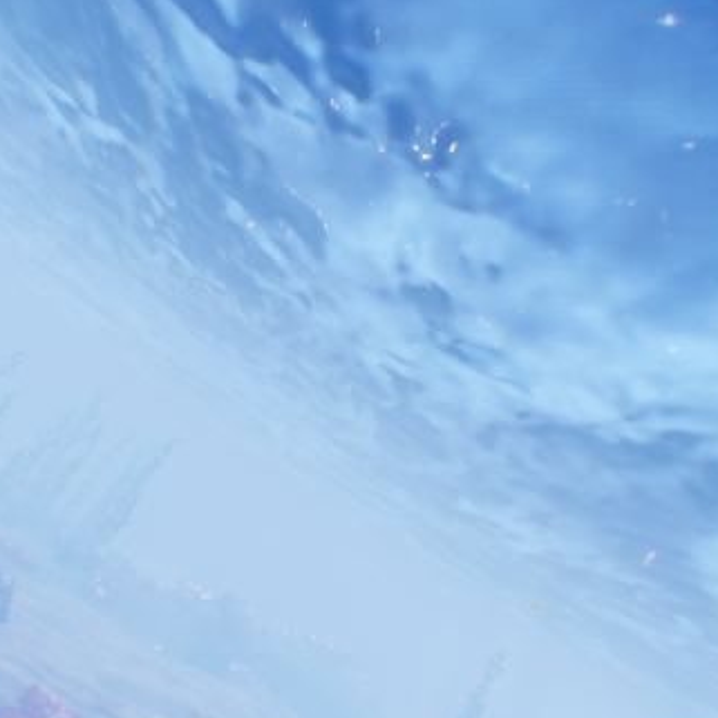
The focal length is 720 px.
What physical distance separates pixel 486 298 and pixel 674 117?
6690mm

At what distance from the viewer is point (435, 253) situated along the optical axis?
14.9m

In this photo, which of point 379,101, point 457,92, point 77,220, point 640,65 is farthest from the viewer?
point 77,220

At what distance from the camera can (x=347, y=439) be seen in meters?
34.8

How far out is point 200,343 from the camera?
36.5 metres

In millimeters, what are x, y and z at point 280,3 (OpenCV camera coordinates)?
(-1257, -5582, 11080)

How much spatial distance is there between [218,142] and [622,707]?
56499mm

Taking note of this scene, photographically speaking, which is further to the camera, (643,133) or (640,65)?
(643,133)

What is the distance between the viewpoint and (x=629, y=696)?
164 feet

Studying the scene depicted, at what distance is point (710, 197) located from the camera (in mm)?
9576

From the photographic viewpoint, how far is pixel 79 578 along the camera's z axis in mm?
32329

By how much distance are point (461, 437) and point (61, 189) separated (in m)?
18.1

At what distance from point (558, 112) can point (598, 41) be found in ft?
4.40

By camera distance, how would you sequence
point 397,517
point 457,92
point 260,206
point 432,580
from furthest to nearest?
point 432,580 > point 397,517 > point 260,206 > point 457,92

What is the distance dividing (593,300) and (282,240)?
8819 mm

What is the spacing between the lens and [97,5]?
14.3m

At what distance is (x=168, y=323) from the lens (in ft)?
121

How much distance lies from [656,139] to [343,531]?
216ft

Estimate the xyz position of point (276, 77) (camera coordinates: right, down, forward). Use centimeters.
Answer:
(-153, -512, 1282)

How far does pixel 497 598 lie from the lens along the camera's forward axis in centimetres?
4842

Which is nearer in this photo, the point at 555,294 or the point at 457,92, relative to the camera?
the point at 457,92

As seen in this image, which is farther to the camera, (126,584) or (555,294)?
(126,584)

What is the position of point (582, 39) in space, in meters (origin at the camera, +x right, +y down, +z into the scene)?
(2.62, -3.80, 8.61)
